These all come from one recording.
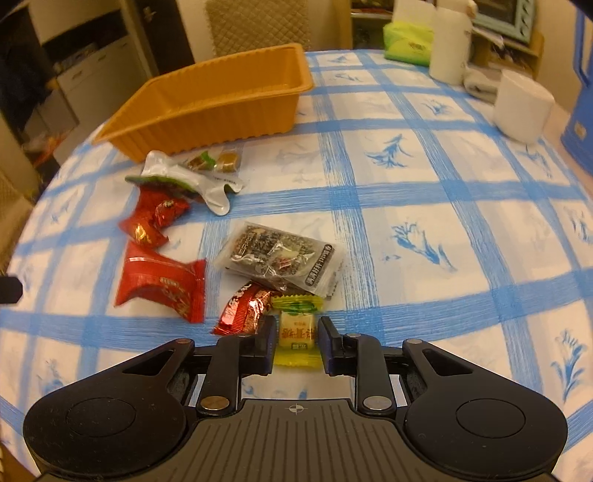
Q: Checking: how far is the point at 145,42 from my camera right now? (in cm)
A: 202
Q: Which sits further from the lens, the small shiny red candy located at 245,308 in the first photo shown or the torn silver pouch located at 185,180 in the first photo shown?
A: torn silver pouch
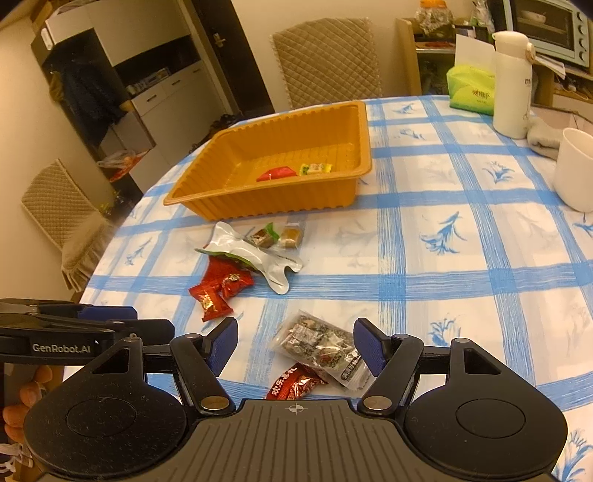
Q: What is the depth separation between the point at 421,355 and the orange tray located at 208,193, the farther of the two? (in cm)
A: 24
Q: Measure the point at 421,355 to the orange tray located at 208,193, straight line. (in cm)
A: 30
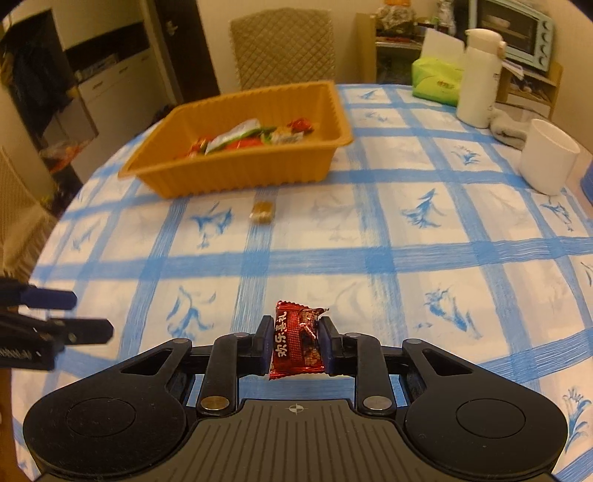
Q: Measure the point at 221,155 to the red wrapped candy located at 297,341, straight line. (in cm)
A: 20
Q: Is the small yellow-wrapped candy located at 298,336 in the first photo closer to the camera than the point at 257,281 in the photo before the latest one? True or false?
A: true
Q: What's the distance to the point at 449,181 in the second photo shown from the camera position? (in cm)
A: 31
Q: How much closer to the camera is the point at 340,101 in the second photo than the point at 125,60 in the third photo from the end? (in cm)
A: 79
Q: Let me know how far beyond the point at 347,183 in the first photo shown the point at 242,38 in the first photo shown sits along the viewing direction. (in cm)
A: 65
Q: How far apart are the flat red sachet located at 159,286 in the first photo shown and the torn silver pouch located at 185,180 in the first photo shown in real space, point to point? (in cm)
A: 11
